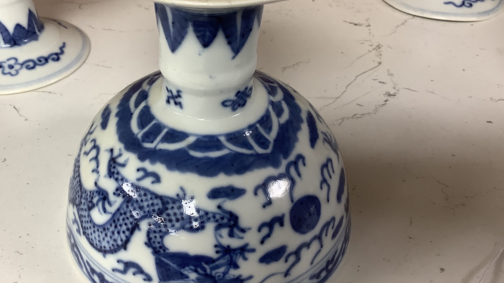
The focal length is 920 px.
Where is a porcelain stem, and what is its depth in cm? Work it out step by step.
Position in the image: (208, 59)
Endpoints: (207, 118), (208, 11)
Apparent span = sqrt((208 - 207)^2 + (118 - 11)^2) = 107 px
Real span ≈ 2.8 cm
Depth = focal length * real span / apparent span = 920 * 2.8 / 107 = 24.1 cm
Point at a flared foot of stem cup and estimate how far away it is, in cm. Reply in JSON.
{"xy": [14, 61], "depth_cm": 36.3}
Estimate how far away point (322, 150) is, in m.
0.258
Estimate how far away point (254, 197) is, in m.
0.240
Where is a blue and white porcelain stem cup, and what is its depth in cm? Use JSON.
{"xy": [208, 119], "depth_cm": 24.9}
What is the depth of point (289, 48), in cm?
38.2
